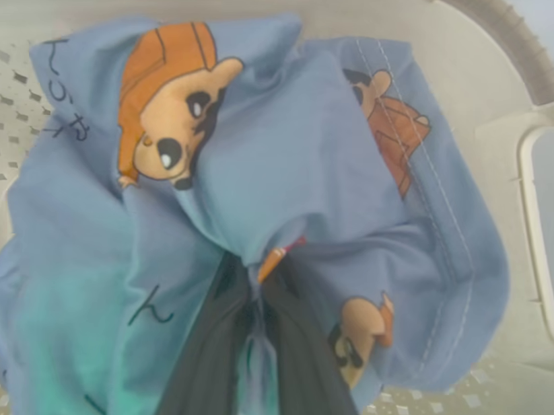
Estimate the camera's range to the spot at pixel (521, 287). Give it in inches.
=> 5.8in.
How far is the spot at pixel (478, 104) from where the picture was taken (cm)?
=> 14.7cm.
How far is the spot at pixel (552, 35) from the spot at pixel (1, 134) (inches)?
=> 12.4in.
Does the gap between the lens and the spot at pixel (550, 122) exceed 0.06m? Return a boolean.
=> True
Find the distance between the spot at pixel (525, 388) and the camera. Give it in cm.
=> 14.6cm.
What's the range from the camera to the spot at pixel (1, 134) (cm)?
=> 14.7cm.
